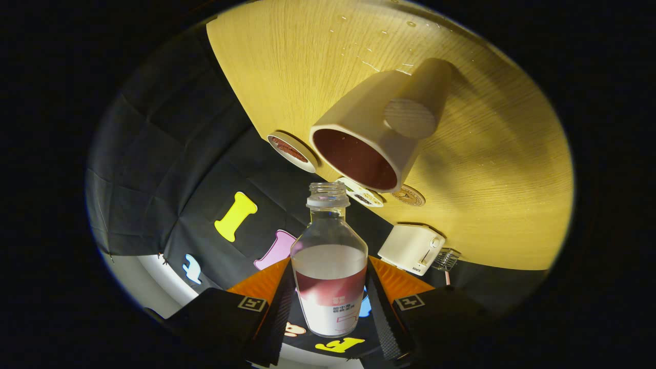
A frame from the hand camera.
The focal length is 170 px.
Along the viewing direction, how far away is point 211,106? 0.571 m.
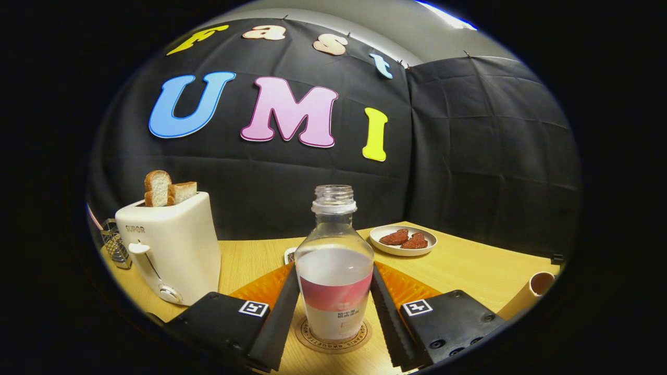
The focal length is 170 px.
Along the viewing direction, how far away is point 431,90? 0.865 m.
